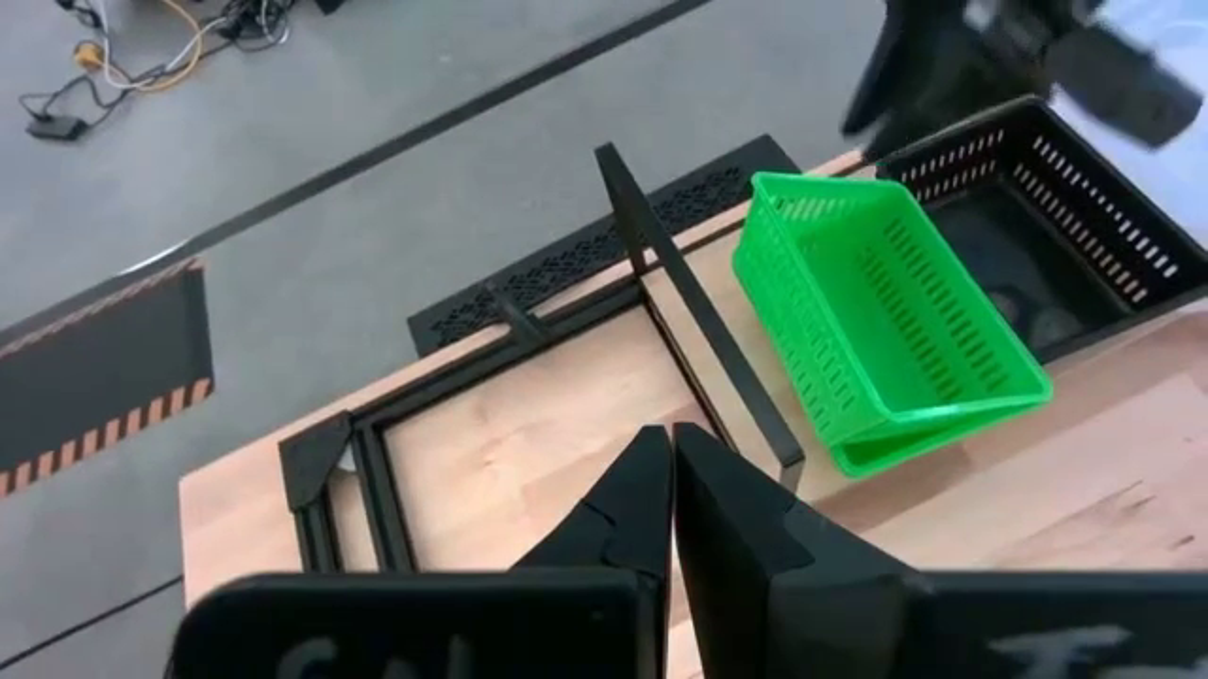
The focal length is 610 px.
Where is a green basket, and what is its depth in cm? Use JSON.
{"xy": [912, 366], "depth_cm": 36.0}
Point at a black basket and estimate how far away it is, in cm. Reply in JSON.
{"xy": [1084, 263], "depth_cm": 39.4}
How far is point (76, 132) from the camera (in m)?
2.307
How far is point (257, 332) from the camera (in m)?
1.695
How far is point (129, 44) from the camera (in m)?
2.488
